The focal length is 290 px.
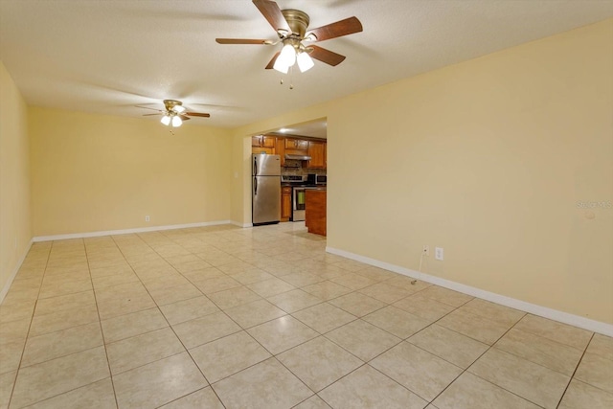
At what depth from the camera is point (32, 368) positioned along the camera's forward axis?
5.61ft

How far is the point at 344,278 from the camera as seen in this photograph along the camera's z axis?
328 centimetres

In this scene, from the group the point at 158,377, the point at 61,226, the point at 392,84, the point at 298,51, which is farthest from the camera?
the point at 61,226

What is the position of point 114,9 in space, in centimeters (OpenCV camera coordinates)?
(-129, -131, 196)

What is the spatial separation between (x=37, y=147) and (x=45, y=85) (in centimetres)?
179

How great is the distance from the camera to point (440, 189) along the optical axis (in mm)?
3023

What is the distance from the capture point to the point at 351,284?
121 inches

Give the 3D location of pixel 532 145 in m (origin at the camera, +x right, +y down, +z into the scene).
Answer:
(1.85, -0.49, 2.40)

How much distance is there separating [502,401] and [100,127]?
6494mm

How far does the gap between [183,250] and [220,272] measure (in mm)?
1337

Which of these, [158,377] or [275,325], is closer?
[158,377]

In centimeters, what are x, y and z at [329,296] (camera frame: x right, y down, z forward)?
(21, 87, 277)

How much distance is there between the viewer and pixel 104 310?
2.46 meters

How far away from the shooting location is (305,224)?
6.78m

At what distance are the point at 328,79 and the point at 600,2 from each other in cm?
214

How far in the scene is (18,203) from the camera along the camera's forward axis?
3674 millimetres

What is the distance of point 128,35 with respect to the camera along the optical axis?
2.33 metres

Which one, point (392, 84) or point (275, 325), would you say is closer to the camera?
point (275, 325)

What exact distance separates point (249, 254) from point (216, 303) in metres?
1.65

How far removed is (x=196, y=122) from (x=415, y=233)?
476cm

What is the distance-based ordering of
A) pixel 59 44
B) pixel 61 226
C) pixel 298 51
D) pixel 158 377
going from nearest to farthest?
pixel 158 377 < pixel 298 51 < pixel 59 44 < pixel 61 226

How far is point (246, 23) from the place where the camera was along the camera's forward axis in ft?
7.03
